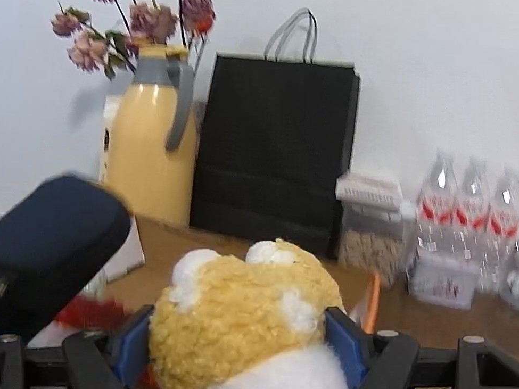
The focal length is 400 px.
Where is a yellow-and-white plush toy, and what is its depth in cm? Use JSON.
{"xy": [239, 348], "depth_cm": 10.5}
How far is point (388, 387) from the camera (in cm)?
6.9
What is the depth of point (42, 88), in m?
0.958
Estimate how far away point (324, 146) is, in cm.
58.8
